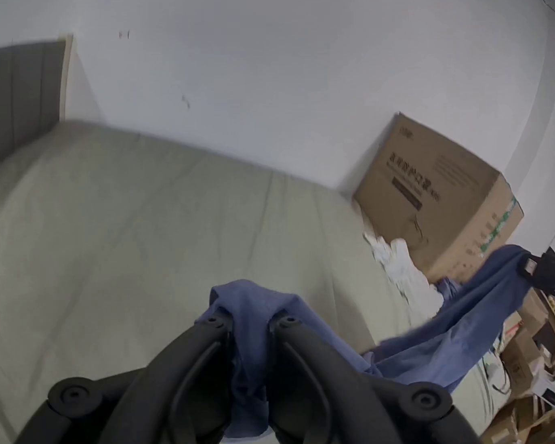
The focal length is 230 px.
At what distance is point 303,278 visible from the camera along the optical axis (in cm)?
54.2

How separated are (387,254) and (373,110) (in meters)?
0.652

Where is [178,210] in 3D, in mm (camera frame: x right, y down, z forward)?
(-250, -28, 544)

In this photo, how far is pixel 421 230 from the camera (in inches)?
30.29

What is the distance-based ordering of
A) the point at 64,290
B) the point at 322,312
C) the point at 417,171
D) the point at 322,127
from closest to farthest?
the point at 64,290 < the point at 322,312 < the point at 417,171 < the point at 322,127

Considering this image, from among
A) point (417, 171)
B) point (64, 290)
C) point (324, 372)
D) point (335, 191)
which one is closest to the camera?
point (324, 372)

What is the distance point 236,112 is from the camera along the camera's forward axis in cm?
86.1

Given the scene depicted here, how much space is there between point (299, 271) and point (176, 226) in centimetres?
31.2

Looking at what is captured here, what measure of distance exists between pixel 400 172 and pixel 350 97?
396mm

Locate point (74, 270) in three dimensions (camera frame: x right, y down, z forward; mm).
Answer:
(-355, 93, 292)

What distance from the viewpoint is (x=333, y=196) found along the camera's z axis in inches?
41.75

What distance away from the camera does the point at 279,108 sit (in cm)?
87.7

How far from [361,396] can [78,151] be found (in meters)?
0.867

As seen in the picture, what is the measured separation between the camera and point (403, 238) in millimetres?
841

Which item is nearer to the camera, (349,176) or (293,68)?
(293,68)

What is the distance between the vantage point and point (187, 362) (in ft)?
0.204

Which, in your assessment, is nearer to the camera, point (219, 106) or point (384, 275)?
point (384, 275)

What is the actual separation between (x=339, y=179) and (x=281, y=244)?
68.0cm

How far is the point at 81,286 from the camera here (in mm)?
283

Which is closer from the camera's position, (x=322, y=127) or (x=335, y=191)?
(x=322, y=127)

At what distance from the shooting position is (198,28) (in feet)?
2.026

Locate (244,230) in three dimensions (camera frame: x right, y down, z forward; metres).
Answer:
(-0.086, 0.021, 0.592)

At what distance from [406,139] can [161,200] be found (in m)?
1.015
